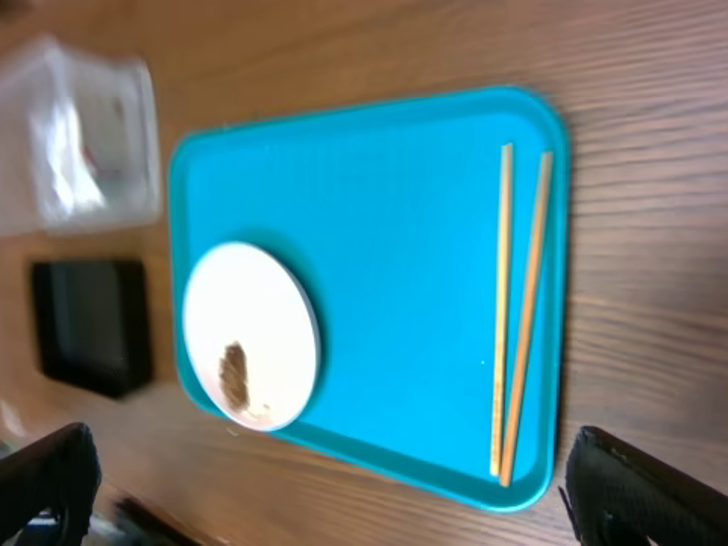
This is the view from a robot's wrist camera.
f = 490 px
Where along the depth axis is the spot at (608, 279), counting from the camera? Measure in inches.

12.8 in

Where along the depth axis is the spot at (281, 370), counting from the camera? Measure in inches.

19.0 in

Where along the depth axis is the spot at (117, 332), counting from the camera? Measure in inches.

26.1 in

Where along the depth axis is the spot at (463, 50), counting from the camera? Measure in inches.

14.3 in

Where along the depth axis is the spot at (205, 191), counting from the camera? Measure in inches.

21.1 in

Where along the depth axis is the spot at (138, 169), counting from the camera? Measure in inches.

22.8 in

